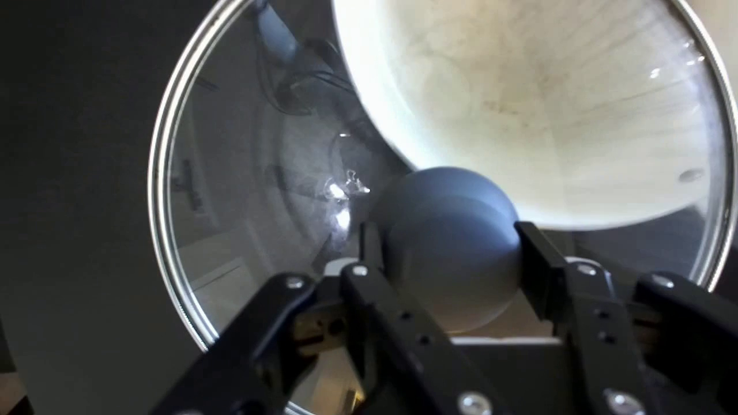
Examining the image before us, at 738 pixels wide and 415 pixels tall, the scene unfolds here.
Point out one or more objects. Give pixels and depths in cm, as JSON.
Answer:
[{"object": "knob", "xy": [453, 248], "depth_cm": 15.1}]

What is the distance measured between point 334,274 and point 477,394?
2.72 inches

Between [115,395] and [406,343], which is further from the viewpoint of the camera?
[115,395]

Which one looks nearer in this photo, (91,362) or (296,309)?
(296,309)

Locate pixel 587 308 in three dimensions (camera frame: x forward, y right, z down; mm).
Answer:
(99, 51, 23)

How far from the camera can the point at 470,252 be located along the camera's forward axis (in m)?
0.151

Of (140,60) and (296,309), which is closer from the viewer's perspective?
(296,309)

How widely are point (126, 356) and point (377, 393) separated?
37.6 cm

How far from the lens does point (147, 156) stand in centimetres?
32.4

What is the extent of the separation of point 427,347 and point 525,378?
0.021 meters

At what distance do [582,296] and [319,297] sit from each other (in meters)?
0.069

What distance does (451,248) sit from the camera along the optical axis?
0.152 m

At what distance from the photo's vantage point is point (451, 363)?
7.8cm

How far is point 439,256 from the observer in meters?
0.153

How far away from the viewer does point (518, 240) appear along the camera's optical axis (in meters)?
0.152

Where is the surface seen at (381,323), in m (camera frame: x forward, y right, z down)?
(0.094, 0.002, 0.025)

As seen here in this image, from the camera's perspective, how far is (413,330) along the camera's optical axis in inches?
3.58

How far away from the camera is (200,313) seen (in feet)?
0.733
